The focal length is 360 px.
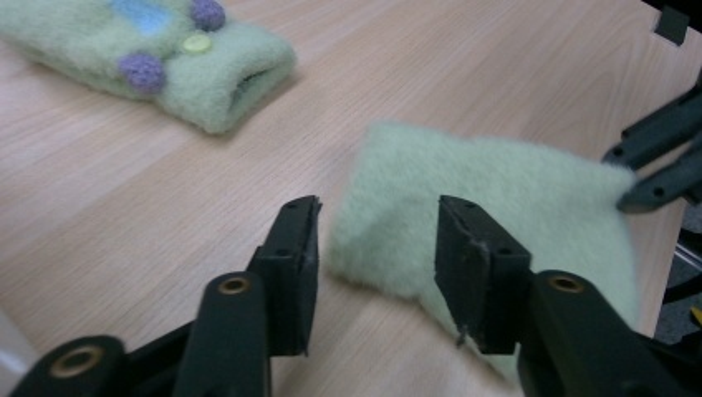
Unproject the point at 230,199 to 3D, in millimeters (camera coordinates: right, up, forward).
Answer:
(-45, 0, 135)

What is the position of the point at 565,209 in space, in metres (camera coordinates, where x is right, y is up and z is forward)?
(0.074, -0.004, 0.123)

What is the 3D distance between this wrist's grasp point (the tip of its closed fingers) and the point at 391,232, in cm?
0.8

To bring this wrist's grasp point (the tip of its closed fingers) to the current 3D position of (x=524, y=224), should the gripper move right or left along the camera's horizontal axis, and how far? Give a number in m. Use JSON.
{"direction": "right", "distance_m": 0.047}

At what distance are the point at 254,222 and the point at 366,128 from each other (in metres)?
0.068

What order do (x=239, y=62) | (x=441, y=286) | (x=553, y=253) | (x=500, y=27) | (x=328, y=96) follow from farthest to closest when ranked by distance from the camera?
(x=500, y=27), (x=328, y=96), (x=239, y=62), (x=553, y=253), (x=441, y=286)

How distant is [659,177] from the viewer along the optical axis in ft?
0.405

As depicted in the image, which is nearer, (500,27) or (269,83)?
(269,83)

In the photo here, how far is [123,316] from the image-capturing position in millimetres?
109

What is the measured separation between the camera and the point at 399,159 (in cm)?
12.4

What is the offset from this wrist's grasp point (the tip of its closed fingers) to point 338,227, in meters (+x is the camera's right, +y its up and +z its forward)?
(-0.014, -0.002, 0.006)

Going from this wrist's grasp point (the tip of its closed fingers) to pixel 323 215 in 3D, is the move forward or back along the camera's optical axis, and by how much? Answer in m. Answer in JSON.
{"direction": "forward", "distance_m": 0.026}

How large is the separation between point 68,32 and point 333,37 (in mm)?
115

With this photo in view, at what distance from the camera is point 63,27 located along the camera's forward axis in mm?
132

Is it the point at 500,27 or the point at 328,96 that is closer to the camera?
the point at 328,96

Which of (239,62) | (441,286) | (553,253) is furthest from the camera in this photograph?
(239,62)

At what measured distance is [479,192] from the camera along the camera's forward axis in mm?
119

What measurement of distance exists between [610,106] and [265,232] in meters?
0.207

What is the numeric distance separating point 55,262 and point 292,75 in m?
0.119

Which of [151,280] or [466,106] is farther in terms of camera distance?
[466,106]

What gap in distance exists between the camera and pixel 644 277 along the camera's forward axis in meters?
0.154

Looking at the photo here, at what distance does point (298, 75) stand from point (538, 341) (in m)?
0.151

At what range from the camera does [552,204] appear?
123 mm

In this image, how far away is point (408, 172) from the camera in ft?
0.403

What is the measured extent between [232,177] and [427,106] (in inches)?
3.99

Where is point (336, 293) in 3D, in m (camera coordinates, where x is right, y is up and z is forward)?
(-0.005, -0.033, 0.126)

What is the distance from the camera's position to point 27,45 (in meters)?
0.134
